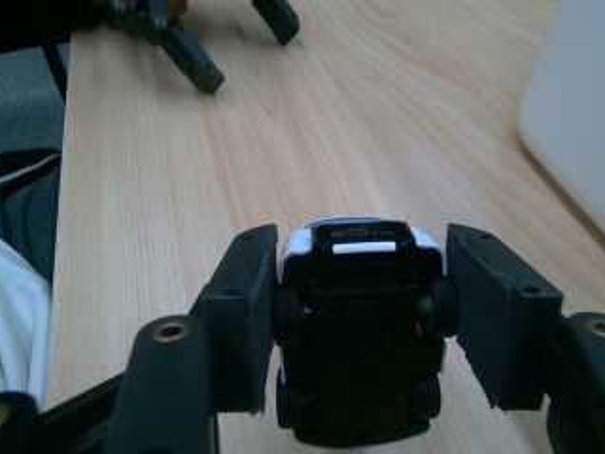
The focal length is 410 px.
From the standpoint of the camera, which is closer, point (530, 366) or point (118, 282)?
point (530, 366)

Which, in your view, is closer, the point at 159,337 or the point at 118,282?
the point at 159,337

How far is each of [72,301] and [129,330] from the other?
0.103ft

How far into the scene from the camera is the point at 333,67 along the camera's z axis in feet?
0.964

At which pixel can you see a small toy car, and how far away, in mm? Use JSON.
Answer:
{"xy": [356, 320], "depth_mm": 89}

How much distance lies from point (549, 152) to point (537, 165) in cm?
2.0

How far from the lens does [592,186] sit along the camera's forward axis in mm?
185

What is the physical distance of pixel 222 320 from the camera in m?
0.071

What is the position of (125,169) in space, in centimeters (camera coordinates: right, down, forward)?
(-9.7, -3.2, 23.3)

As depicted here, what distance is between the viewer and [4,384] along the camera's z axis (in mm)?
196

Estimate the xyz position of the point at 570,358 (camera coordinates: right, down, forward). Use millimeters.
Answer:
(42, 21, 62)

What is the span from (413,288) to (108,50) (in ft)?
1.041

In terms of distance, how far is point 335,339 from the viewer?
0.090m

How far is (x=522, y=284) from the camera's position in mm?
70

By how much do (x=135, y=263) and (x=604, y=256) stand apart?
0.724ft

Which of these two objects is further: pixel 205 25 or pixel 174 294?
pixel 205 25

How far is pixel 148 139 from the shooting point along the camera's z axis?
0.816ft

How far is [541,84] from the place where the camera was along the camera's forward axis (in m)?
0.200
